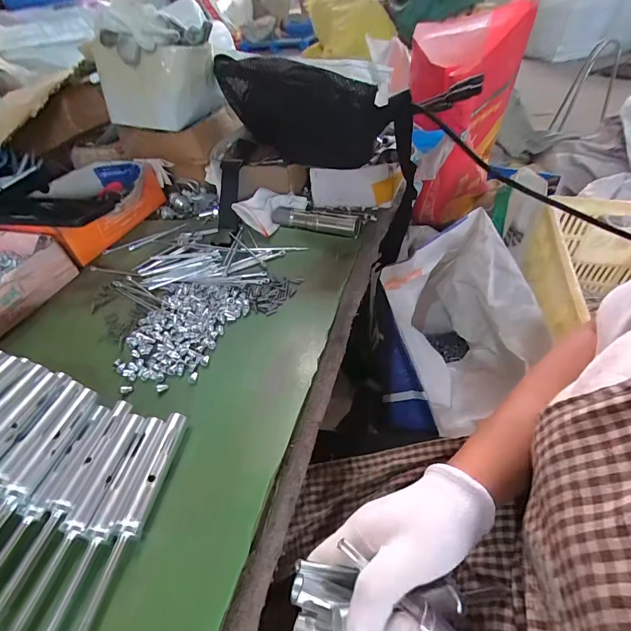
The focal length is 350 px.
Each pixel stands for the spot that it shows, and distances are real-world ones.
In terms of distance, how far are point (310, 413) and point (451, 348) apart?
66.6cm

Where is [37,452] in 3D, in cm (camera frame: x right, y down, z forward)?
(-20.6, 10.1, 26.2)

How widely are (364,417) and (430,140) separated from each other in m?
0.610

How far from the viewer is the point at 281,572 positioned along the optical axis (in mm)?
379

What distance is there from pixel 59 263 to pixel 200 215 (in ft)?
0.659

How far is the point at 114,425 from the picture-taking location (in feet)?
0.957

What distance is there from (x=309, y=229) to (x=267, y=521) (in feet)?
1.177

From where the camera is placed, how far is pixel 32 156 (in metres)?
0.540

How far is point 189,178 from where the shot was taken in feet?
1.926

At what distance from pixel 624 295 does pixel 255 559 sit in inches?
13.66

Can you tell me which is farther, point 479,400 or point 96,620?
point 479,400

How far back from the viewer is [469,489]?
228mm

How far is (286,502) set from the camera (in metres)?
0.257

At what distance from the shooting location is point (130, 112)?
0.516 meters

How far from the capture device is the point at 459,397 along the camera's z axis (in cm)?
62.4

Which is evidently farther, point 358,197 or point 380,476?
point 358,197

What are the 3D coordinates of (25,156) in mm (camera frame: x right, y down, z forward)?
(-436, -239, 533)

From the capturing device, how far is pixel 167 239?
19.62 inches

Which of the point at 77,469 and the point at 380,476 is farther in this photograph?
the point at 380,476

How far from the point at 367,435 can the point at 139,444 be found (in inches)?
17.16

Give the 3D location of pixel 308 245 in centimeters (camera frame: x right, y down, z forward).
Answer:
(-1.0, -9.5, 48.0)

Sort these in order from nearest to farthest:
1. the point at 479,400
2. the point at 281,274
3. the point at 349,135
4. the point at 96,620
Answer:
the point at 96,620, the point at 281,274, the point at 349,135, the point at 479,400

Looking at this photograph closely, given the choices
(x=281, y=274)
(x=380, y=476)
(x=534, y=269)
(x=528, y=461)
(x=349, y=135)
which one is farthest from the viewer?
(x=534, y=269)
